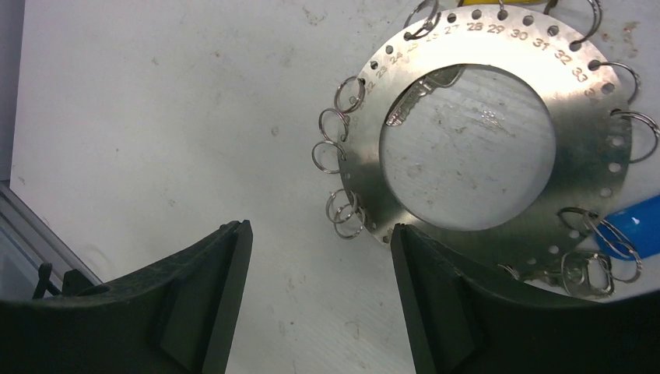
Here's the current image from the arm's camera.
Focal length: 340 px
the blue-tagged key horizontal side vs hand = Right
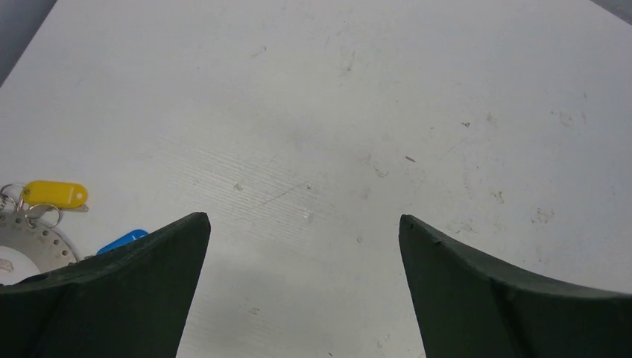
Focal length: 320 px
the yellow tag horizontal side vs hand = Left
